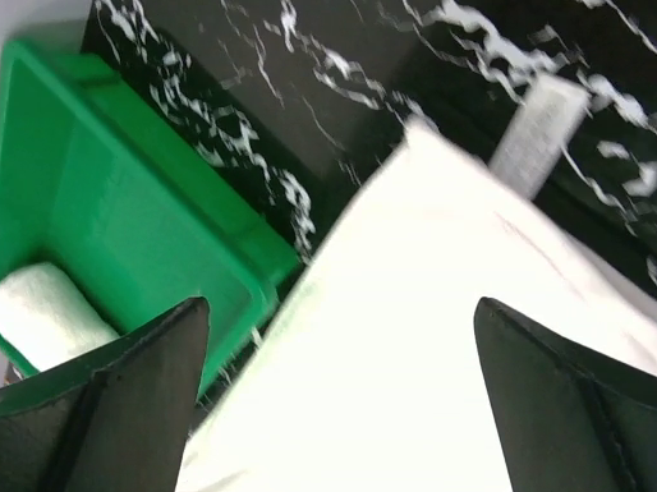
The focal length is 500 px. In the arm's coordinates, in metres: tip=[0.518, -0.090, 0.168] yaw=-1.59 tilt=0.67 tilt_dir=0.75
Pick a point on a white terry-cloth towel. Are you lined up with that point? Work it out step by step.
White terry-cloth towel: at (350, 437)
Spot straight below the gripper: (474, 186)
Error right in the picture ≈ -0.085 m
Error up in the picture ≈ -0.226 m
Picture right, in the arm's axes = (cos(yaw), sin(yaw)) = (cos(-1.59), sin(-1.59)) = (-0.019, -1.000)
Picture up, in the arm's axes = (-sin(yaw), cos(yaw)) = (1.000, -0.019)
Move = error right * picture right + error up * picture up = -0.085 * (-0.019, -1.000) + (-0.226) * (1.000, -0.019) = (-0.224, 0.089) m
New position = tip + move = (0.518, -0.090) + (-0.224, 0.089) = (0.294, -0.001) m
Distance to move = sqrt((-0.224)^2 + 0.089^2) = 0.241 m
Lined up (within 0.02 m)? 0.241 >= 0.02, so no
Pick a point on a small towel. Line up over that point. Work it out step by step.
Small towel: at (38, 311)
Spot straight below the gripper: (474, 186)
Error right in the picture ≈ -0.389 m
Error up in the picture ≈ -0.162 m
Picture right, in the arm's axes = (cos(yaw), sin(yaw)) = (cos(-1.59), sin(-1.59)) = (-0.019, -1.000)
Picture up, in the arm's axes = (-sin(yaw), cos(yaw)) = (1.000, -0.019)
Move = error right * picture right + error up * picture up = -0.389 * (-0.019, -1.000) + (-0.162) * (1.000, -0.019) = (-0.155, 0.392) m
New position = tip + move = (0.518, -0.090) + (-0.155, 0.392) = (0.363, 0.302) m
Distance to move = sqrt((-0.155)^2 + 0.392^2) = 0.422 m
Lined up before moving (within 0.02 m)? 0.422 >= 0.02, so no
